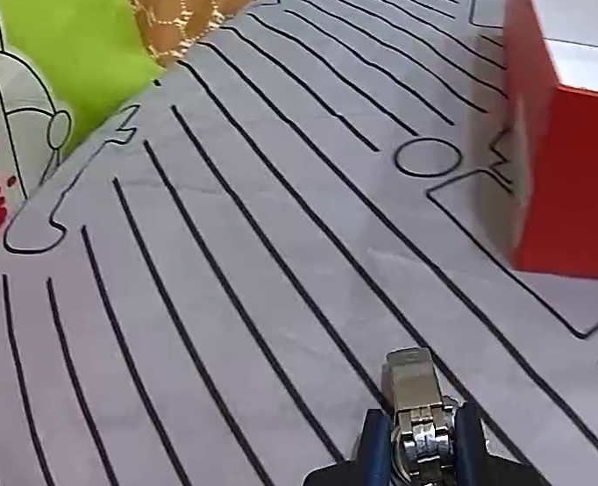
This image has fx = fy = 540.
The point at (357, 418) from the point at (160, 155), distance? Answer in a sentence. A string stretched from the point at (357, 418) to the point at (160, 155) would measure 0.143 meters.
Figure out whether the point at (357, 418) or the point at (10, 370) is nearer the camera. Answer in a sentence. Looking at the point at (10, 370) and the point at (357, 418), the camera sits closer to the point at (357, 418).
Range to the point at (160, 155)? Answer in a sentence. Along the camera's viewing axis, the point at (160, 155) is 0.223 meters out.
